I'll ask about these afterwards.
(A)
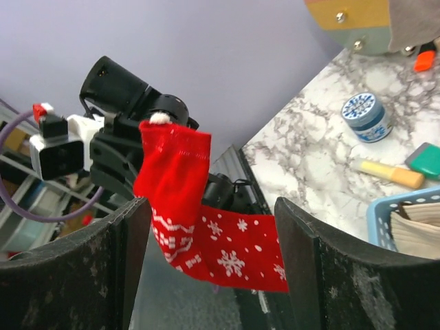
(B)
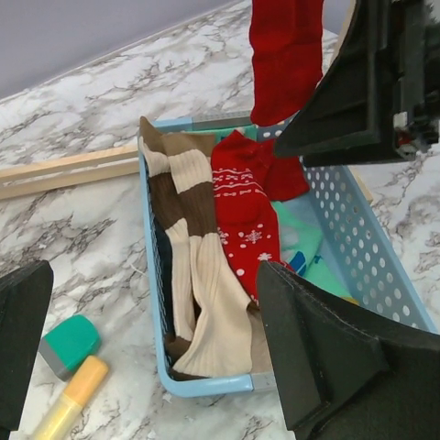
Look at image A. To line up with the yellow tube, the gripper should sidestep right.
